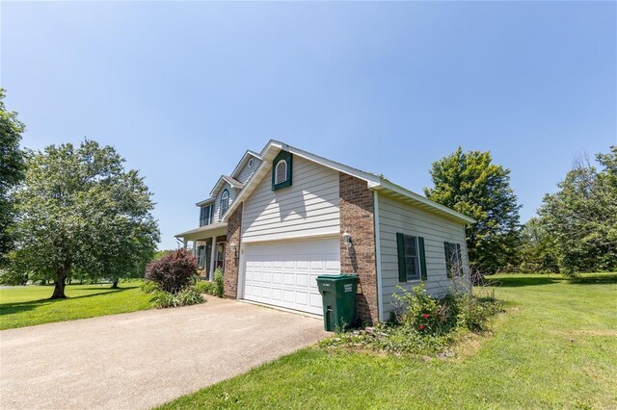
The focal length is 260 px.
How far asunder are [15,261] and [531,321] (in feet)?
80.8

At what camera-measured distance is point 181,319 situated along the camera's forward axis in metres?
7.51

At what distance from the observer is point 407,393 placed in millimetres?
3342

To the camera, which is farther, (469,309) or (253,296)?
(253,296)

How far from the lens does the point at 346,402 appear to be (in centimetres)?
312

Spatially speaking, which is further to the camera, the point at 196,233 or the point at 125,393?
the point at 196,233

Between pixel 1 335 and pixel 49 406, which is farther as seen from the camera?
pixel 1 335

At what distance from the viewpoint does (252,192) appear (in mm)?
10508

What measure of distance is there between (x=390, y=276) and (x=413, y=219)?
2335mm

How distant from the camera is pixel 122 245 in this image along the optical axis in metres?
19.2

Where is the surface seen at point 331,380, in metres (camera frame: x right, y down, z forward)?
(0.32, 2.52, 3.68)

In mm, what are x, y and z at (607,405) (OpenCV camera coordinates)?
(3656, 2455, 3139)

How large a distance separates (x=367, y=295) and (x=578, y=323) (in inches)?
231

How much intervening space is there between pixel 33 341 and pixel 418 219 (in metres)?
10.4

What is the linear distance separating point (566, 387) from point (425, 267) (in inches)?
188

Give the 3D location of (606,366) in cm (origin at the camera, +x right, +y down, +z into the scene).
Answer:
(493, 267, 425)

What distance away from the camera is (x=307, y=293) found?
7.94 m

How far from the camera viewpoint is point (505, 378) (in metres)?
3.82

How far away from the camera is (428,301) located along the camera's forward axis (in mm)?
5773

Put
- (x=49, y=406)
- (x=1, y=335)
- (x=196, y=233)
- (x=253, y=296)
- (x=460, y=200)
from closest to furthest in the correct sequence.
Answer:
1. (x=49, y=406)
2. (x=1, y=335)
3. (x=253, y=296)
4. (x=196, y=233)
5. (x=460, y=200)

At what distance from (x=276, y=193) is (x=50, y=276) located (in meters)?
19.3

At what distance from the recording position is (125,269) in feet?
65.8

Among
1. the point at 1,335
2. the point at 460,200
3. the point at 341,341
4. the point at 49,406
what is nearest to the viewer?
the point at 49,406
